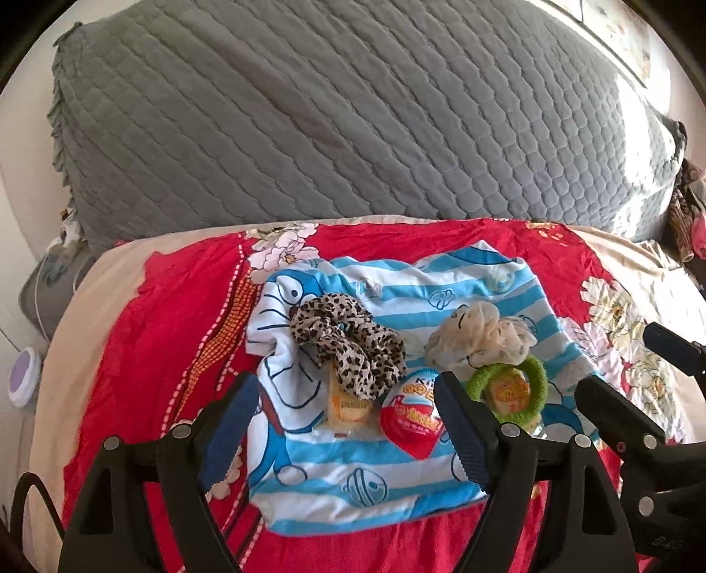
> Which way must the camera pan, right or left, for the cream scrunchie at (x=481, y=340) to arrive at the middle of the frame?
right
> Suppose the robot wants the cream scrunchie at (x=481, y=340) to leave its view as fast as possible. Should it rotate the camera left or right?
left
